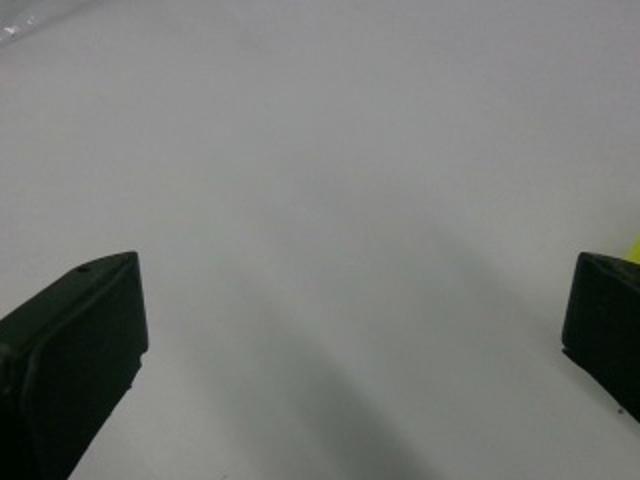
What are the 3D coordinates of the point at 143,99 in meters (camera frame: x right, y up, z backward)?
(-0.096, 0.076, -0.233)

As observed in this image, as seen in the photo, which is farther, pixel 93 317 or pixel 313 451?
pixel 313 451

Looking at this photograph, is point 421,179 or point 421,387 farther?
point 421,179

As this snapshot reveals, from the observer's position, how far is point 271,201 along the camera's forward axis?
7.92 inches

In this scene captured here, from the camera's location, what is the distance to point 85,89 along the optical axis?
0.780 feet

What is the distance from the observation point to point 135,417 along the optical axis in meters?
0.158

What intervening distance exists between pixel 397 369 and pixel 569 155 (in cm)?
13.7

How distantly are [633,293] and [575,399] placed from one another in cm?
10.4

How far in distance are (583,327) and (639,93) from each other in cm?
20.8

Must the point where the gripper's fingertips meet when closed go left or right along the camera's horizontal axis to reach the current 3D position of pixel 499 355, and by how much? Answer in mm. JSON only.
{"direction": "right", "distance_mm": 60}

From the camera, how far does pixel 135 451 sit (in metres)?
0.152

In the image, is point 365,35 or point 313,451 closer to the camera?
point 313,451

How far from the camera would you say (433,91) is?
232 millimetres

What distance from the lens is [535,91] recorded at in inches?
9.11

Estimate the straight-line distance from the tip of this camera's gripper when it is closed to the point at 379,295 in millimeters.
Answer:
70

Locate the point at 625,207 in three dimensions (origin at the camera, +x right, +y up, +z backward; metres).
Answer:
(0.138, 0.015, -0.196)

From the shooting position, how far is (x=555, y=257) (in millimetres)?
185

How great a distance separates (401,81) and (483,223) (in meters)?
0.094

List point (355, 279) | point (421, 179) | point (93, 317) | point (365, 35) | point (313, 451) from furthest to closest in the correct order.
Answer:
point (365, 35) > point (421, 179) > point (355, 279) > point (313, 451) > point (93, 317)

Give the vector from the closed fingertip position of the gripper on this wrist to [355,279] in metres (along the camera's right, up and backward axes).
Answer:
(0.007, -0.010, -0.070)

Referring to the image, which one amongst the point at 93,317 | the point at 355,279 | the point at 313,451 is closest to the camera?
the point at 93,317

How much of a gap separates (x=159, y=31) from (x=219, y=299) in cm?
17.9

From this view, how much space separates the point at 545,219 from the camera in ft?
0.636

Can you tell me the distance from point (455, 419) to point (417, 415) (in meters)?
0.014

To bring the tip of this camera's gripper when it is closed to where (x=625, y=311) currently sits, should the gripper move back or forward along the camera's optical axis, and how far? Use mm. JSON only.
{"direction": "back", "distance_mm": 36}

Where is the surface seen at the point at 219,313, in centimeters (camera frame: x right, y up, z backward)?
(-4.1, -3.0, -17.6)

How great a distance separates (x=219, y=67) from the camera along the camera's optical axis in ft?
0.801
